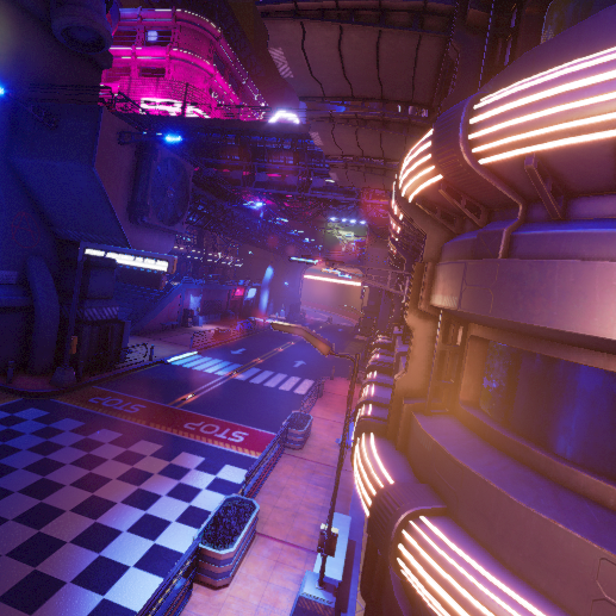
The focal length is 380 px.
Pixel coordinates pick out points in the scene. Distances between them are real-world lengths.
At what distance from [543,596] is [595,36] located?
202 inches

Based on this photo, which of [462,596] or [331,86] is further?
[331,86]

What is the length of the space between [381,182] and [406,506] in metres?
17.5

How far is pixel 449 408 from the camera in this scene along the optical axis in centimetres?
583

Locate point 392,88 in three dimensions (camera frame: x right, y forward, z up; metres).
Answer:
(2.30, 10.13, 5.99)

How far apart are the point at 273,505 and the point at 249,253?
2243 inches

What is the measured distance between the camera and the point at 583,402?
4090 millimetres

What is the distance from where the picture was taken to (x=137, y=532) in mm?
10356

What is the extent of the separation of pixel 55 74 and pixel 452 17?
21007mm

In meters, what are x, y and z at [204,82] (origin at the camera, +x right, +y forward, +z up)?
(-13.33, 46.84, 28.99)

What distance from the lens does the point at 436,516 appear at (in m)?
4.57

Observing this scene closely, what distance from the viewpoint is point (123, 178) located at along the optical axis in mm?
18238

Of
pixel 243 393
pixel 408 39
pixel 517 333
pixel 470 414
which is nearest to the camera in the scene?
pixel 517 333

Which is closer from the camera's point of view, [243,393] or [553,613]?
[553,613]

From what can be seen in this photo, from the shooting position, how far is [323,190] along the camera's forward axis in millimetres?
31401

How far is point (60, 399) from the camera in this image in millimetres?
17622

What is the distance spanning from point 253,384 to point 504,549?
72.6 ft

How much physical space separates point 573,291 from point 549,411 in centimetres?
155

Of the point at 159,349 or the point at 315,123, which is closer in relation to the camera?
the point at 315,123

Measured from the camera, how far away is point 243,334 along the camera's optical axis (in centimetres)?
4251

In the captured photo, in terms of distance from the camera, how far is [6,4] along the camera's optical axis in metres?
15.9

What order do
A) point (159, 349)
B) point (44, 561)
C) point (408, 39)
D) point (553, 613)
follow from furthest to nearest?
point (159, 349), point (44, 561), point (408, 39), point (553, 613)

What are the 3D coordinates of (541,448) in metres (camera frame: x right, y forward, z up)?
(2.55, 4.37, -1.52)
